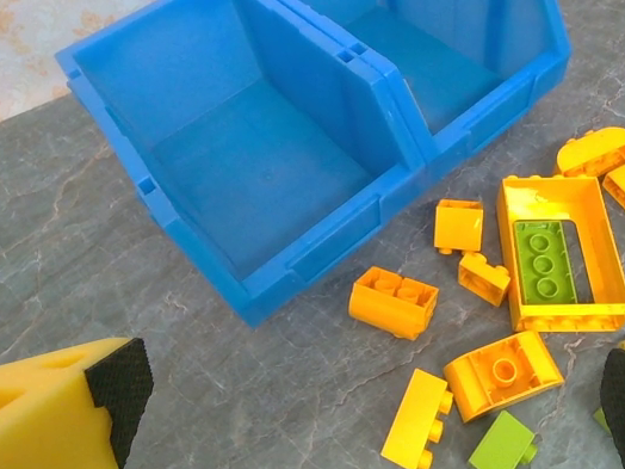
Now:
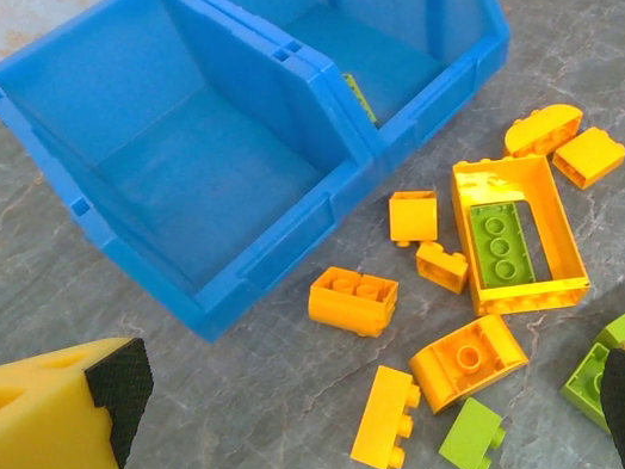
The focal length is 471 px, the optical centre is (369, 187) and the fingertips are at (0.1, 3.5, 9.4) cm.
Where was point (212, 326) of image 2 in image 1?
[257, 312]
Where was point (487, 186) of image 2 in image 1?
[534, 203]
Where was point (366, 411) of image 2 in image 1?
[399, 412]
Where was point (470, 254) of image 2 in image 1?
[514, 269]
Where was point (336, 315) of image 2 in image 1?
[376, 314]
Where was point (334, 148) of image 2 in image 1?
[387, 151]
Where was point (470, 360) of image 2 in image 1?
[505, 374]
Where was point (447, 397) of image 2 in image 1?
[480, 408]
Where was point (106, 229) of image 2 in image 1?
[170, 209]
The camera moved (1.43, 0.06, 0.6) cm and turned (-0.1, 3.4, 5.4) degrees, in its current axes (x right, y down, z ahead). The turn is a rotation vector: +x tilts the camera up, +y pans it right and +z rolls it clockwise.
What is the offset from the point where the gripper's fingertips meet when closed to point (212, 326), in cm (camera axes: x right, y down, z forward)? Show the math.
Match in image 1: (257, 312)
Lens distortion: small
Corrected for the turn = (257, 312) rotated by (0.1, -3.4, -5.4) degrees = (240, 324)
Shift in x = 240 − 212 = 28 px
Pixels from centre = 240 − 369 = -129 px
Depth = (focal length × move right − pixels from centre × move ahead) ÷ shift = (471 × 1.43 − (-129) × 0.6) ÷ 28 = (673.53 − (-77.4)) ÷ 28 = 750.93 ÷ 28 = 26.8 cm
Right of the camera = (x − centre x) × depth ÷ focal length = (212 − 369) × 26.8 ÷ 471 = -8.9 cm
Down from the camera = (y − centre y) × depth ÷ focal length = (326 − 187) × 26.8 ÷ 471 = 7.9 cm
From the fingertips = (right, down, depth) − fingertips = (-8.9, 7.9, 26.8) − (0.1, 3.5, 9.4) = (-9.0, 4.4, 17.4) cm
Is that point where the fingertips would close? no
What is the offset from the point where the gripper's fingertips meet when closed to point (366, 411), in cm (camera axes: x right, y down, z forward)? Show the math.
Match in image 1: (399, 412)
Lens distortion: small
Corrected for the turn = (399, 412) rotated by (0.1, -3.4, -5.4) degrees = (392, 408)
Shift in x = 392 − 366 = 26 px
Pixels from centre = 392 − 369 = 23 px
Depth = (focal length × move right − pixels from centre × move ahead) ÷ shift = (471 × 1.43 − 23 × 0.6) ÷ 26 = (673.53 − 13.8) ÷ 26 = 659.73 ÷ 26 = 25.4 cm
Right of the camera = (x − centre x) × depth ÷ focal length = (366 − 369) × 25.4 ÷ 471 = -0.2 cm
Down from the camera = (y − centre y) × depth ÷ focal length = (411 − 187) × 25.4 ÷ 471 = 12.1 cm
From the fingertips = (right, down, depth) − fingertips = (-0.2, 12.1, 25.4) − (0.1, 3.5, 9.4) = (-0.3, 8.6, 16.0) cm
Is that point where the fingertips would close? no
